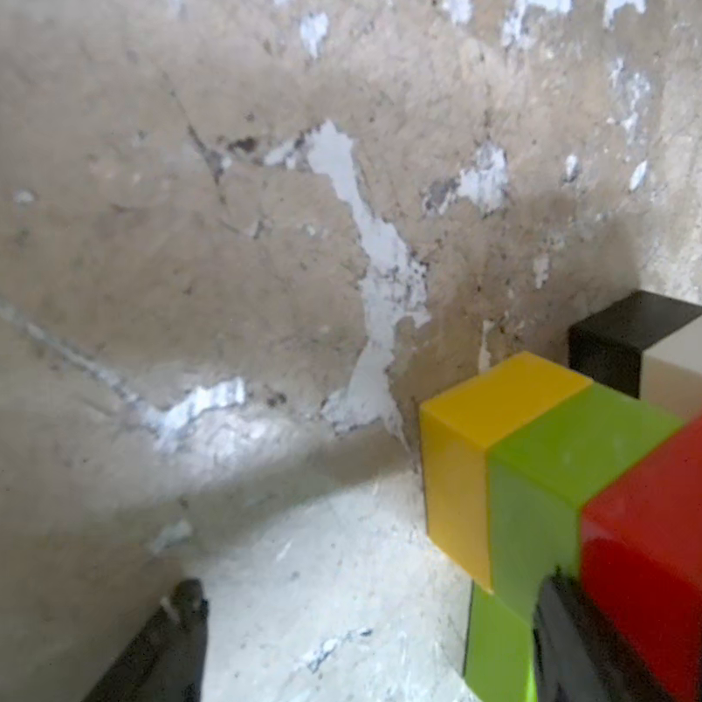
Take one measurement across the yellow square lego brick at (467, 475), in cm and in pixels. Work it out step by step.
True size ≈ 4.3 cm
Endpoints: (435, 543), (526, 352)
Size in the image = √((526 − 435)² + (543 − 352)²) = 212 px
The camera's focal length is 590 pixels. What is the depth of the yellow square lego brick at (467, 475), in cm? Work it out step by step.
Depth = focal length × true size / size in the image = 590 × 4.3 / 212 = 12.0 cm
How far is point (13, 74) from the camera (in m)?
0.068
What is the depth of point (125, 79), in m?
0.075
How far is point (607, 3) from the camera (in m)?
0.128
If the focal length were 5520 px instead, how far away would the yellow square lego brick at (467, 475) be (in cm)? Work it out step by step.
Depth = focal length × true size / size in the image = 5520 × 4.3 / 212 = 112.0 cm
